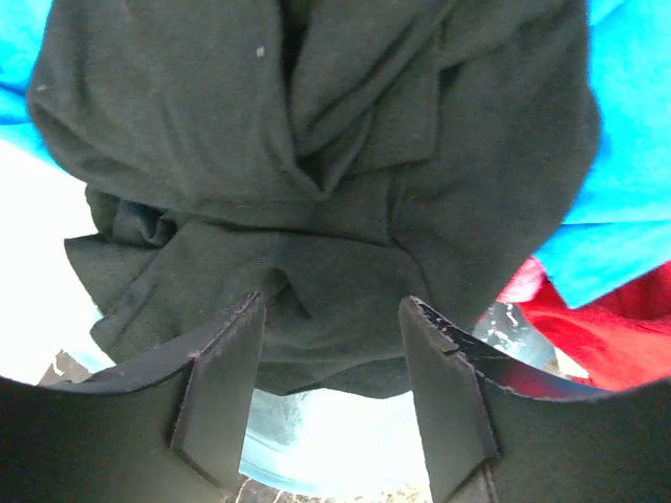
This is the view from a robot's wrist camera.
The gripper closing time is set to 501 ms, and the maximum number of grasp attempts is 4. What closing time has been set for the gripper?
The gripper closing time is set to 501 ms.
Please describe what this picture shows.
The picture shows two dark gripper fingers in front of a crumpled black cloth, with bright blue and red fabrics nearby and a pale, partly transparent surface beneath.
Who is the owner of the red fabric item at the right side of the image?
The photograph does not reveal who owns the red fabric item.
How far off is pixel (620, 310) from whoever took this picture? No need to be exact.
about 15 centimeters
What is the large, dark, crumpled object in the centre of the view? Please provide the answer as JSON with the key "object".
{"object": "piece of dark fabric, possibly a garment"}
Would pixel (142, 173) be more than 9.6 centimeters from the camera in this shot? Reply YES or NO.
YES
